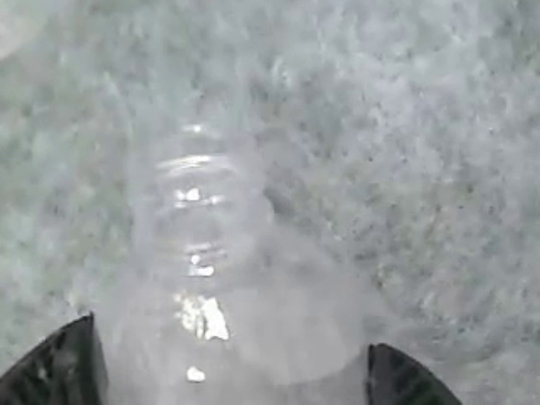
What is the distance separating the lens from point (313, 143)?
0.15 metres

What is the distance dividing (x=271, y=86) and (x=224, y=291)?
39mm

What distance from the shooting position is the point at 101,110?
0.458 ft

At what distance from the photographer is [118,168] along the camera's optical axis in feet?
0.47

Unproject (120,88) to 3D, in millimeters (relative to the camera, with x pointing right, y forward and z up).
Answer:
(-27, 139, 21)

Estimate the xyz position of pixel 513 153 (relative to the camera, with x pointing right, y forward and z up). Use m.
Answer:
(0.048, 0.157, 0.010)

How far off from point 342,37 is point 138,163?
0.04 metres

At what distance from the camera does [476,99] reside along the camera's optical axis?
0.15 meters

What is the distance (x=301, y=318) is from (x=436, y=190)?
38 mm

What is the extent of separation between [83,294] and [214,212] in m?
0.03

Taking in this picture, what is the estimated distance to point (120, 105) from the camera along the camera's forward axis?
0.459ft

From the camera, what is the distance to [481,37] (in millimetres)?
149

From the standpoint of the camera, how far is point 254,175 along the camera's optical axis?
14.8cm

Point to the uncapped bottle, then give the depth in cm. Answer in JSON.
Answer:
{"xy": [206, 242], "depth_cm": 14.0}

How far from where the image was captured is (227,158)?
0.15m
